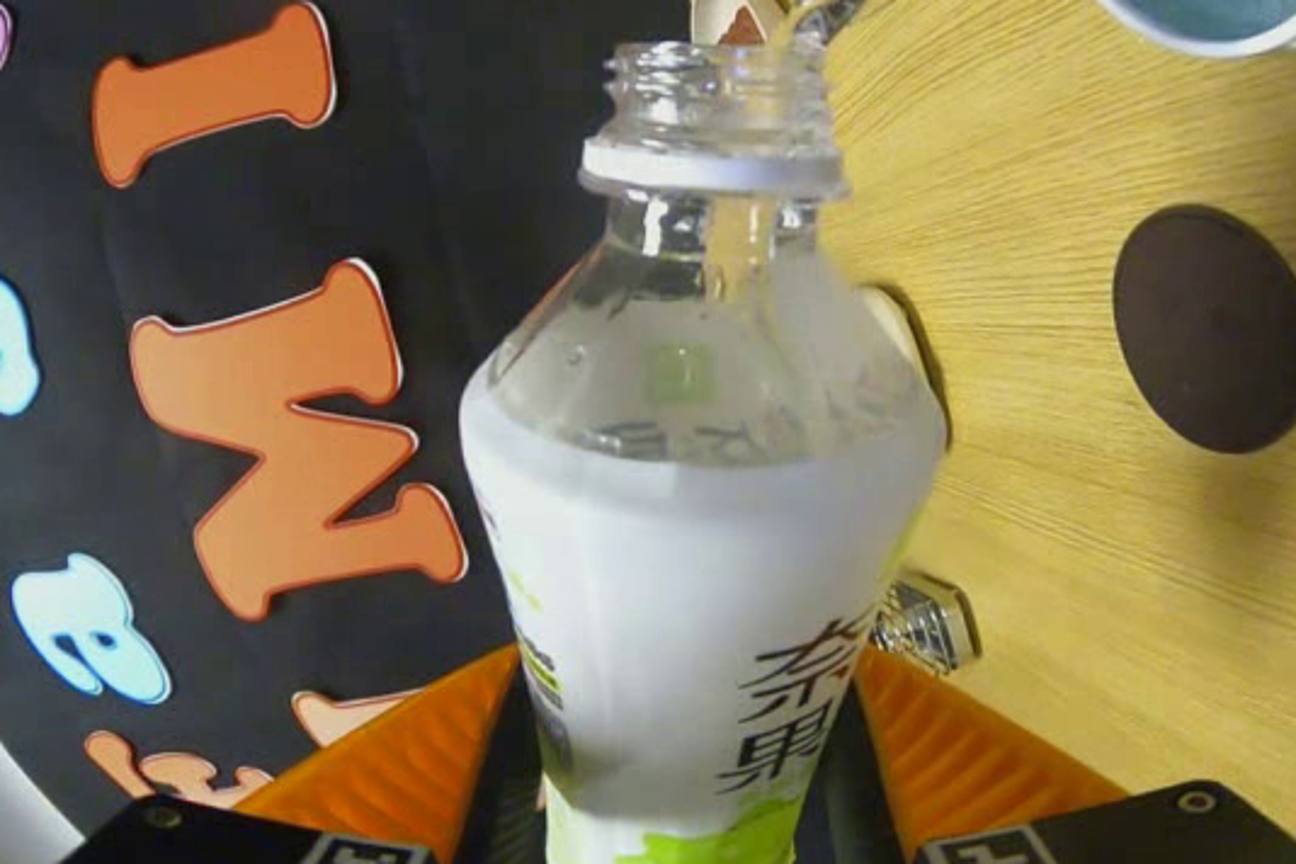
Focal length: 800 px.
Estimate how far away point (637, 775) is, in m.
0.101
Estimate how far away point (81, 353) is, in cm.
70.5
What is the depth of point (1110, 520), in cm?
32.7
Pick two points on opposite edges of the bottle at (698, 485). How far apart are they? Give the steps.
Real size ≈ 5.6 cm
Endpoints: (487, 530), (948, 434)
Size in the image = √((948 - 487)² + (530 - 434)²) = 471 px
